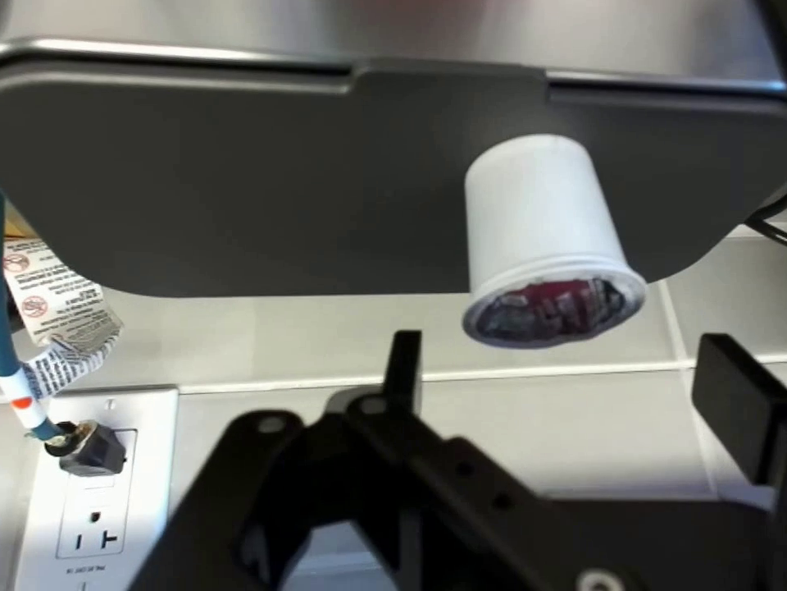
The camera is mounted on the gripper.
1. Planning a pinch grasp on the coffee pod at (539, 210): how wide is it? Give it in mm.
39
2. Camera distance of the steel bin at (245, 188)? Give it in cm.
16.8
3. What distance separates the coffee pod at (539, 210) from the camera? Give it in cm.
14.8
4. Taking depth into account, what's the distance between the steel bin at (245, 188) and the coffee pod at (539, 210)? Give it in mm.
82
